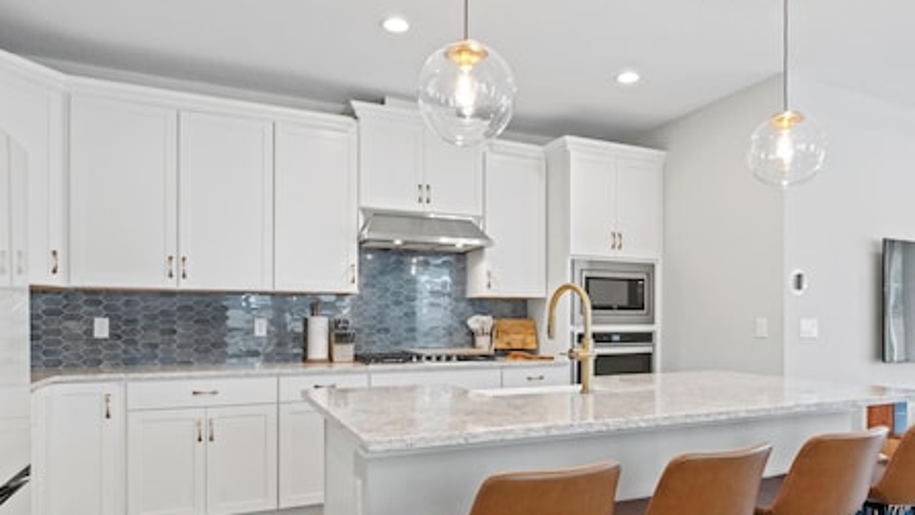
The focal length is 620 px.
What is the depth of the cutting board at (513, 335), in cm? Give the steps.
Edges: (493, 334), (538, 334)
Actual span ≈ 34.1 cm
Span in pixels = 538 - 493 = 45 px
Distance from the camera = focal length * actual span / span in pixels = 620 * 34.1 / 45 = 469.8 cm
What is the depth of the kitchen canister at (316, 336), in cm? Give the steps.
Edges: (317, 315), (316, 362)
Actual span ≈ 31.3 cm
Span in pixels = sqrt((317 - 316)^2 + (362 - 315)^2) = 47 px
Distance from the camera = focal length * actual span / span in pixels = 620 * 31.3 / 47 = 412.9 cm
